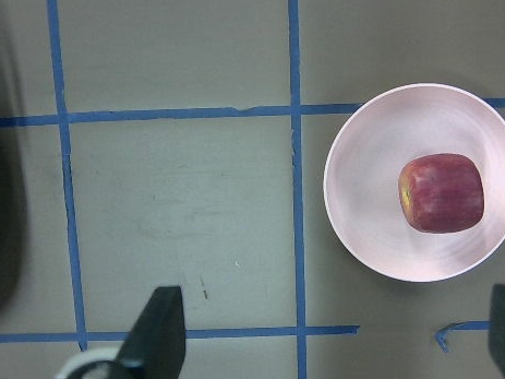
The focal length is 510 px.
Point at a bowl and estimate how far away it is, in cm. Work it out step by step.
Pixel: (415, 121)
Opposite edges: (352, 253), (495, 111)
Apparent span = sqrt((495 - 352)**2 + (253 - 111)**2) = 202 px
Actual span ~ 19.4 cm
Depth = focal length * actual span / apparent span = 510 * 19.4 / 202 = 49.0 cm
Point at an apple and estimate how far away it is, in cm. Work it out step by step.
Pixel: (441, 192)
Opposite edges: (400, 200), (482, 186)
Apparent span = sqrt((482 - 400)**2 + (200 - 186)**2) = 83 px
Actual span ~ 7.4 cm
Depth = focal length * actual span / apparent span = 510 * 7.4 / 83 = 45.5 cm
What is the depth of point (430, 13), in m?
0.502
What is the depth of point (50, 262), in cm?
53.8
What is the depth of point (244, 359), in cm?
55.2
